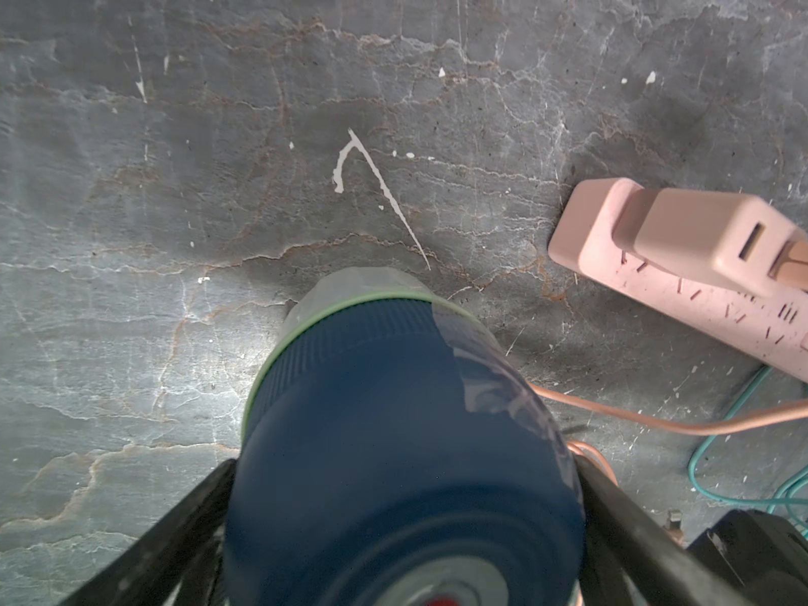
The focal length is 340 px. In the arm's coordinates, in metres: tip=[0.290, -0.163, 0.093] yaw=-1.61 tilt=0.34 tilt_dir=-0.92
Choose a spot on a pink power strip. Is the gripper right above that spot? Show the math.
Pink power strip: at (784, 329)
Going straight down, the gripper lands at: (361, 354)
Offset right in the picture ≈ 0.252 m
Offset up in the picture ≈ -0.001 m
Picture right, in the arm's axes = (cos(yaw), sin(yaw)) = (cos(-1.61), sin(-1.61)) = (-0.039, -0.999)
Picture up, in the arm's axes = (-sin(yaw), cos(yaw)) = (0.999, -0.039)
Move = offset right · picture right + offset up · picture up = 0.252 · (-0.039, -0.999) + (-0.001) · (0.999, -0.039) = (-0.011, -0.252) m
New position = tip + move = (0.290, -0.163) + (-0.011, -0.252) = (0.279, -0.415) m
Distance to move = √((-0.011)² + (-0.252)²) = 0.252 m
Lined up (within 0.02 m)? 0.252 ≥ 0.02, so no
